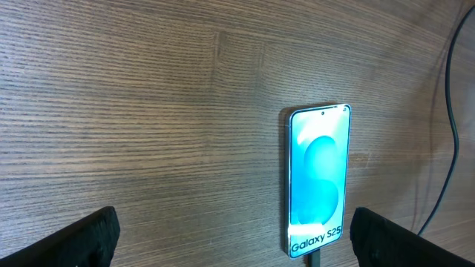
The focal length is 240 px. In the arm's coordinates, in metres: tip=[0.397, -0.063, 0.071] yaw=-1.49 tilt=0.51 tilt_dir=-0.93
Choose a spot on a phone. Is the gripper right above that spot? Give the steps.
Phone: at (317, 125)
Spot straight below the gripper: (184, 160)
Offset right in the image ≈ 0.114 m
Offset up in the image ≈ 0.020 m
Image right, in the arm's axes = (cos(yaw), sin(yaw)) = (cos(-1.49), sin(-1.49)) = (0.081, -0.997)
Image up, in the arm's axes = (-sin(yaw), cos(yaw)) = (0.997, 0.081)
Move = offset right × image right + offset up × image up = 0.114 × (0.081, -0.997) + 0.020 × (0.997, 0.081) = (0.029, -0.112) m
Target = tip + move = (0.397, -0.063) + (0.029, -0.112) = (0.426, -0.175) m
Length of the move = √(0.029² + (-0.112)²) = 0.116 m
Lined up (within 0.02 m)? 0.116 ≥ 0.02, so no
